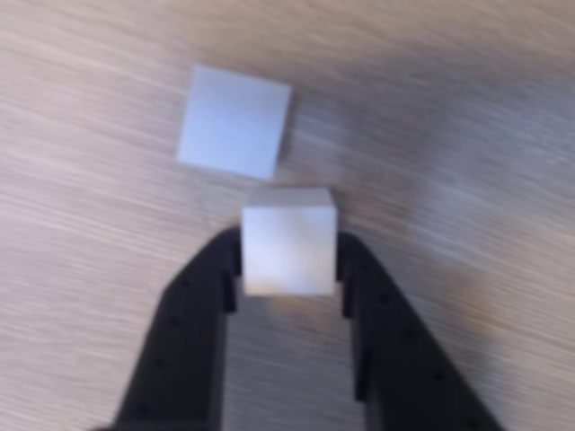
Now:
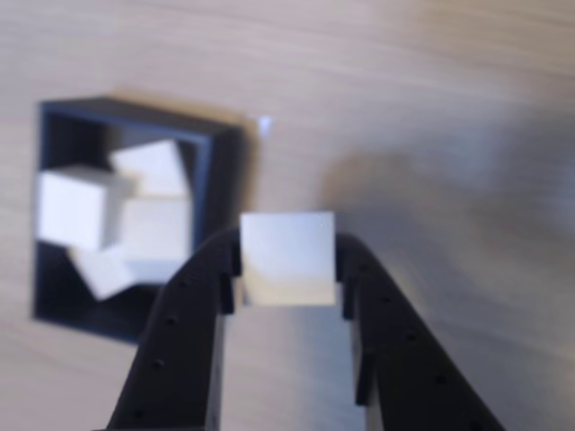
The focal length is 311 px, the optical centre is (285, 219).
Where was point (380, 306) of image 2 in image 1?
on the gripper
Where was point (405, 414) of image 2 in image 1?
on the gripper
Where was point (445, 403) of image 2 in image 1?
on the gripper
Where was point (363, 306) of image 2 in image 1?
on the gripper
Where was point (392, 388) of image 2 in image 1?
on the gripper
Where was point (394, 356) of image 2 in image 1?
on the gripper
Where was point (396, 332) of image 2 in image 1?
on the gripper
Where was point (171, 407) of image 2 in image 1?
on the gripper
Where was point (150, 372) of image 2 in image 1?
on the gripper
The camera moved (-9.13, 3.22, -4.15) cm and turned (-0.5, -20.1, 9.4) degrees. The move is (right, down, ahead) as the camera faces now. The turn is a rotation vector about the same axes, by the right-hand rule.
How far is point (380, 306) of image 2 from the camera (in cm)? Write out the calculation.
Same point in image 1: it moves with the camera, so can't triangulate
Estimated depth ≈ 9.0 cm
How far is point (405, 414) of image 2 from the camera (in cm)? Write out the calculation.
Same point in image 1: it moves with the camera, so can't triangulate
Estimated depth ≈ 6.5 cm
